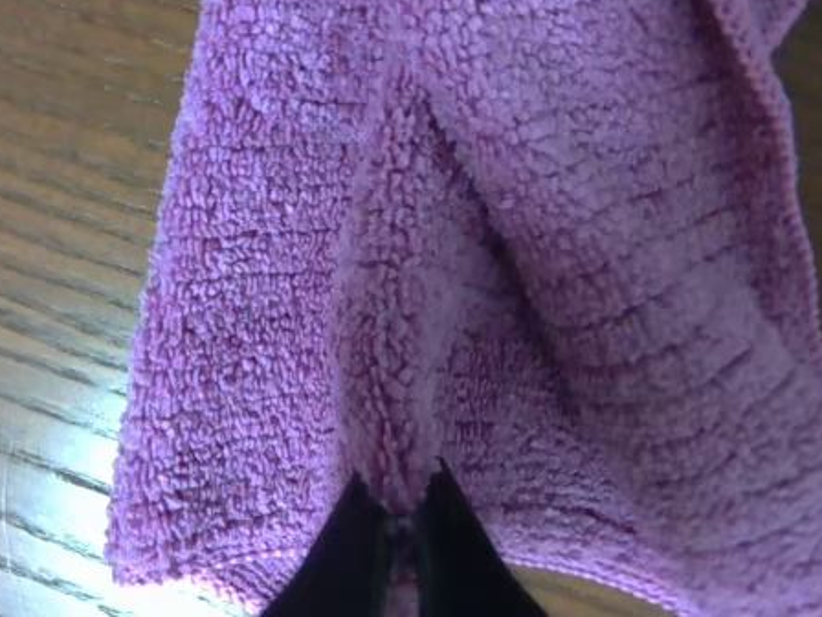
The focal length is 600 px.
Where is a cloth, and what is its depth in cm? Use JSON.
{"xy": [481, 265], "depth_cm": 10.9}
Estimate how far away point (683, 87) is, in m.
0.107
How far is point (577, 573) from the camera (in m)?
0.117
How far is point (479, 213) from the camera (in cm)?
10.8
